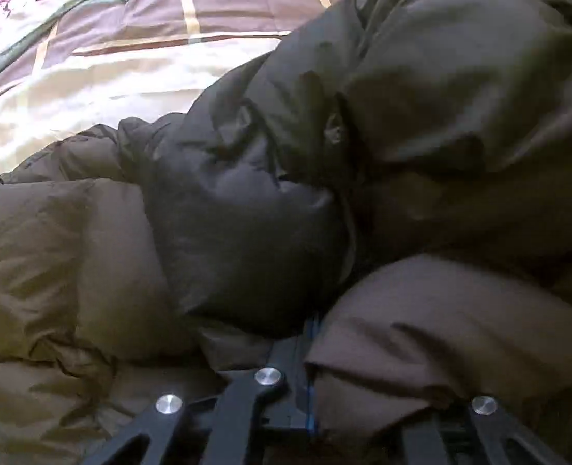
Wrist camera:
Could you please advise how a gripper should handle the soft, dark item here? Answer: Pinch a fold gently and lift slowly
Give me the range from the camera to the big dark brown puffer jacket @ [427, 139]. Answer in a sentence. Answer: Looking through the camera, the big dark brown puffer jacket @ [427, 139] is about 8.0 centimetres away.
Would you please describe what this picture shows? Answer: A gripper is close up against a dark, puffy, padded item that looks like a jacket, lying on plaid fabric.
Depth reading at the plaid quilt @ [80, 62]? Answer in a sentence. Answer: From the viewpoint of this photo, the plaid quilt @ [80, 62] is 25.8 centimetres away.
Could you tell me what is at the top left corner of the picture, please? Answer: Plaid fabric, like a bedsheet or quilt
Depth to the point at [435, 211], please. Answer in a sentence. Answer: The distance from the camera to the point at [435, 211] is 8.3 centimetres.
